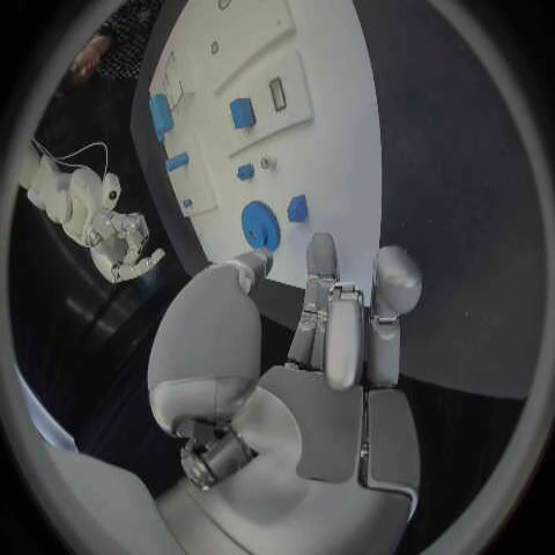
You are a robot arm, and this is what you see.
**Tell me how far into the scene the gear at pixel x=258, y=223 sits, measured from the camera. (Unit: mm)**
Approximately 194 millimetres.

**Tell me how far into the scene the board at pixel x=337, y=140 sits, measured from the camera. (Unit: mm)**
Approximately 105 millimetres.

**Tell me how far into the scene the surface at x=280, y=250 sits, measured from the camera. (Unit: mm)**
Approximately 220 millimetres.

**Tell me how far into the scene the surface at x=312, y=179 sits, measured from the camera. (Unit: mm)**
Approximately 138 millimetres.

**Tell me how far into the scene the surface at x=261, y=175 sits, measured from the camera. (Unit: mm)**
Approximately 168 millimetres.

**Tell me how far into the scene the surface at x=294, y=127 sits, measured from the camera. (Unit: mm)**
Approximately 118 millimetres.

